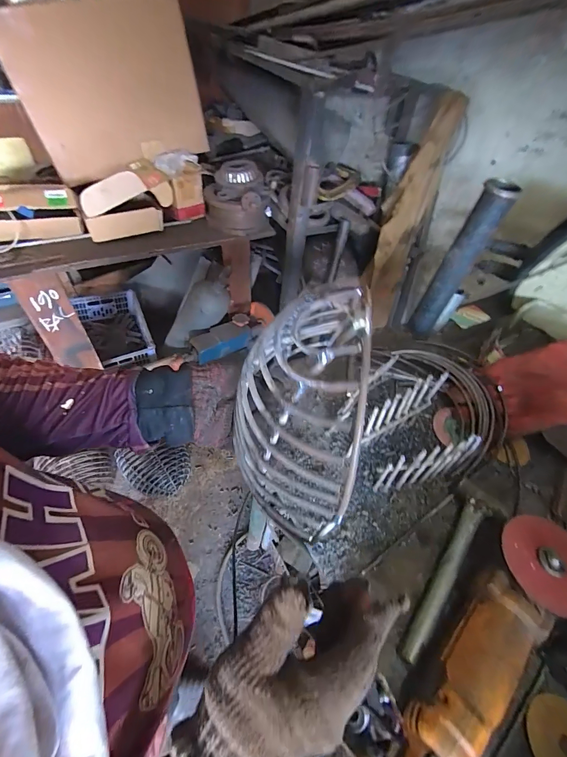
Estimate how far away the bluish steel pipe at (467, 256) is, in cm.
60.1
